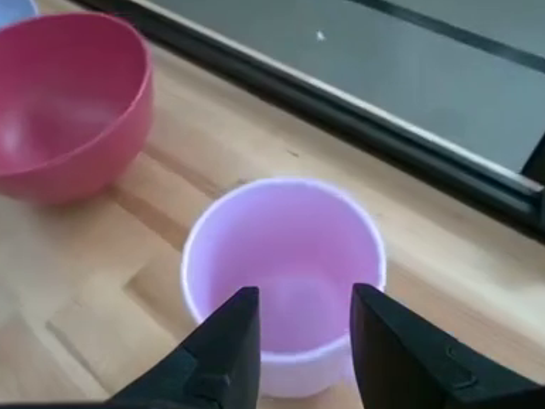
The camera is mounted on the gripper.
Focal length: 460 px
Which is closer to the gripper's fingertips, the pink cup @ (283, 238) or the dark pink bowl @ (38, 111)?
pink cup
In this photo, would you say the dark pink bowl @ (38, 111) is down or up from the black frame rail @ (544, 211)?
up
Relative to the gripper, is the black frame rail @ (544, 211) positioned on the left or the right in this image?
right
